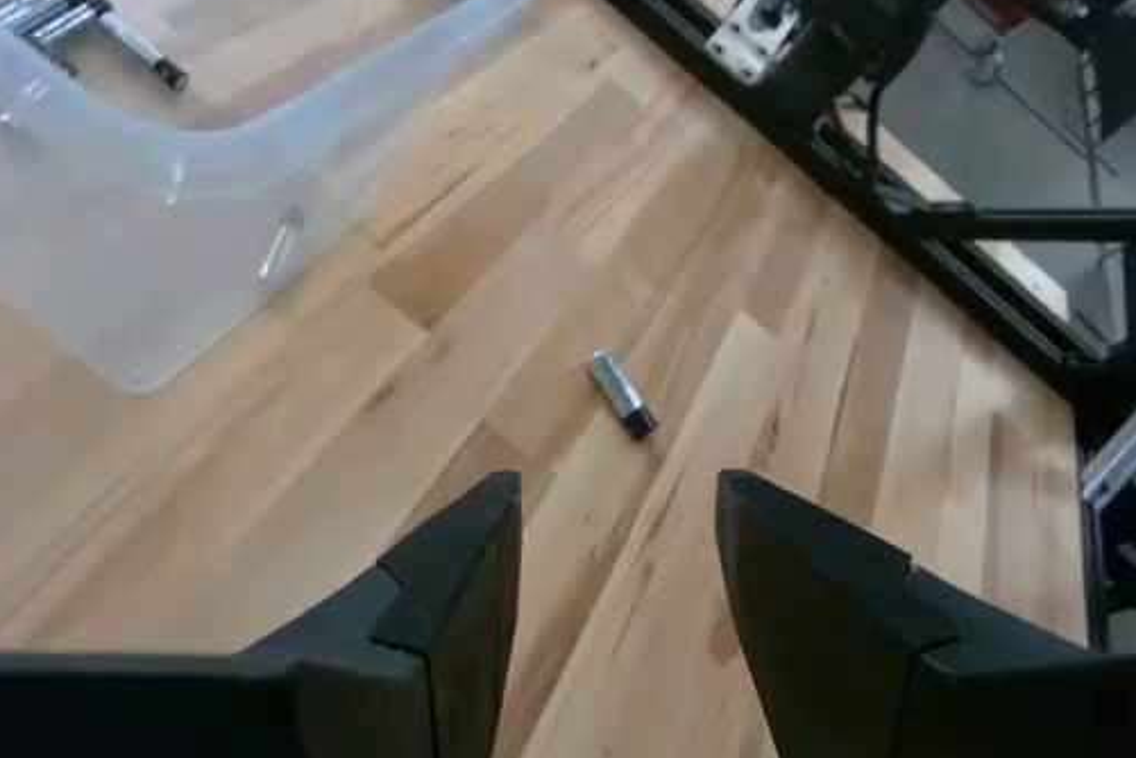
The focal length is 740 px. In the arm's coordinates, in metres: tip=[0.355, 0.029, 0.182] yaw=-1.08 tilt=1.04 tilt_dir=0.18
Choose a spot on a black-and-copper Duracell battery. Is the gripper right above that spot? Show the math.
Black-and-copper Duracell battery: at (620, 393)
Spot straight below the gripper: (332, 726)
Offset right in the picture: about 0.114 m
Offset up in the picture: about 0.163 m
Picture right, in the arm's axes = (cos(yaw), sin(yaw)) = (cos(-1.08), sin(-1.08)) = (0.471, -0.882)
Picture up, in the arm's axes = (-sin(yaw), cos(yaw)) = (0.882, 0.471)
Move = offset right * picture right + offset up * picture up = 0.114 * (0.471, -0.882) + 0.163 * (0.882, 0.471) = (0.197, -0.024) m
New position = tip + move = (0.355, 0.029) + (0.197, -0.024) = (0.552, 0.005) m
Length of the move = sqrt(0.197^2 + (-0.024)^2) = 0.198 m
Lined up (within 0.02 m)? 0.198 >= 0.02, so no
